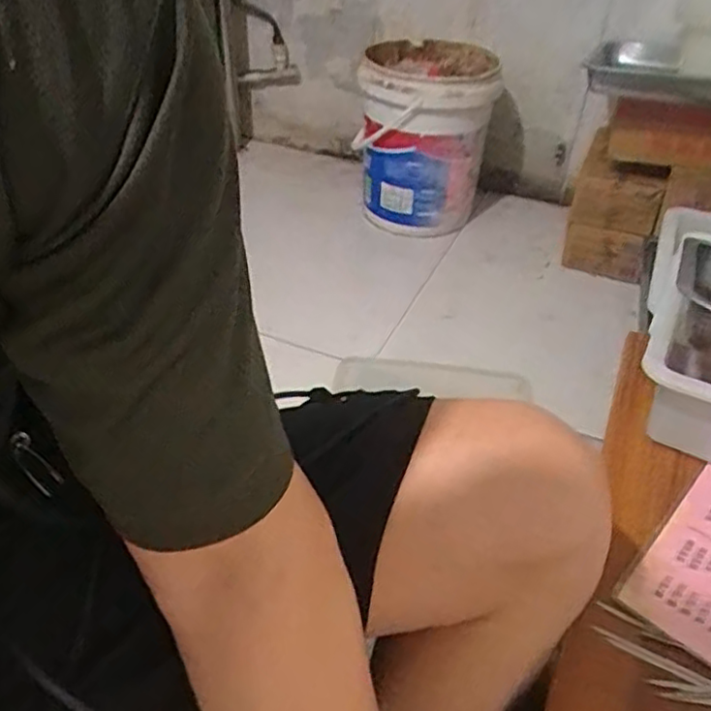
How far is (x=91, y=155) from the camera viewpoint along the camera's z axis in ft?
0.638

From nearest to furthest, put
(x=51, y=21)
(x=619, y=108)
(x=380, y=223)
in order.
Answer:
(x=51, y=21)
(x=619, y=108)
(x=380, y=223)

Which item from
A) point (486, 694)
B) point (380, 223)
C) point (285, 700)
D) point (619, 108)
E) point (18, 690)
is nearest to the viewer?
point (285, 700)

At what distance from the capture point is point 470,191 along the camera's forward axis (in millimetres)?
1394

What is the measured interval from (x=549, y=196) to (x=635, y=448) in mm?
1093

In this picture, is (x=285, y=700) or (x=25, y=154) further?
(x=285, y=700)

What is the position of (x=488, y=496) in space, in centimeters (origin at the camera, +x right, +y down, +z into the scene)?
(7.1, 7.5, 35.5)

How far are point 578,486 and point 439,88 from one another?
3.552 ft

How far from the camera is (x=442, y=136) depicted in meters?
1.327

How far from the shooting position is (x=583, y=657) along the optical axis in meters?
0.468

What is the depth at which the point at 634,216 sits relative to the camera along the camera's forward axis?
124.3 cm

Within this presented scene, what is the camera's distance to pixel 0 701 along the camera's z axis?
0.347 metres

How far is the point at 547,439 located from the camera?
370mm

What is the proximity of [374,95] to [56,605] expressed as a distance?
3.656 feet

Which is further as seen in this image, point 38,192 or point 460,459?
point 460,459

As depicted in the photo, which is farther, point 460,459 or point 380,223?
point 380,223

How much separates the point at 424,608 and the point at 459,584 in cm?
2.5

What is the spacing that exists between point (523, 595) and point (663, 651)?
0.531 ft

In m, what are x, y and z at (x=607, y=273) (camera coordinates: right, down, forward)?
(0.547, -0.177, 1.450)

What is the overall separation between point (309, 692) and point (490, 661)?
155mm

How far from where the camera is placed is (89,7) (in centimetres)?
18.2

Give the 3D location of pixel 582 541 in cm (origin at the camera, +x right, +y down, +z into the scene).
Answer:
(12.4, 10.2, 36.6)

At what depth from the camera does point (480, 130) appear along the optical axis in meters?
1.355
